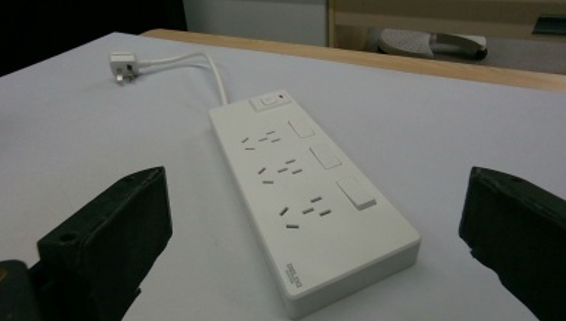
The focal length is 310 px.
[request] How far from the camera would you say the power strip located at <308, 193> is in m? A rough figure will do.
[reply] approx. 0.21 m
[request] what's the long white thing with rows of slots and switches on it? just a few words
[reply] a power strip
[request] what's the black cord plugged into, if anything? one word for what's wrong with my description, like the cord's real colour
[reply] white
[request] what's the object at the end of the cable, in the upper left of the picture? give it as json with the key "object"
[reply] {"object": "plug"}
[request] Need the closer of the point at <565, 266> and the point at <474, 29> to the camera.
[reply] the point at <565, 266>
